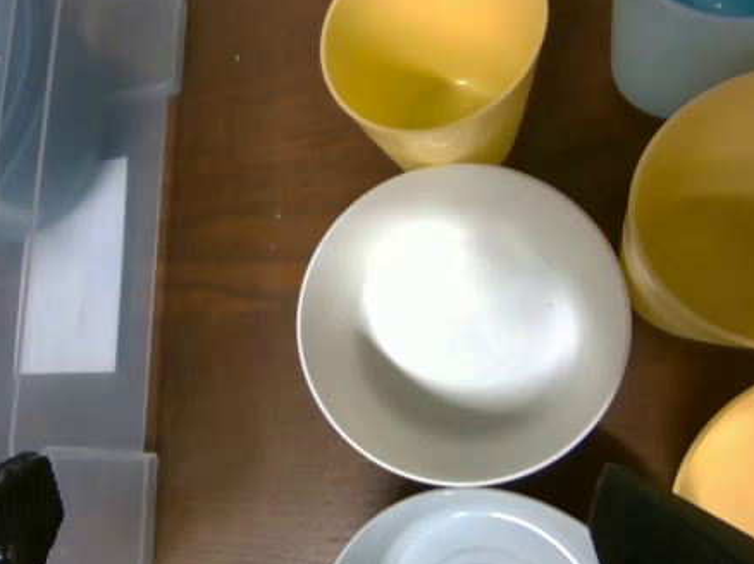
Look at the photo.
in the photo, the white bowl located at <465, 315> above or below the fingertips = above
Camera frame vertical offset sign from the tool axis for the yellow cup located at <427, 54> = up
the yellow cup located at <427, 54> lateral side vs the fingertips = right
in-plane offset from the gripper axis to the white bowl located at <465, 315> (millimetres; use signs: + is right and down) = +64, +36
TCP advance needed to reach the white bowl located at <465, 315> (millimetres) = 149
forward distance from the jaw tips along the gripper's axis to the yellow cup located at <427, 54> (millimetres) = 196
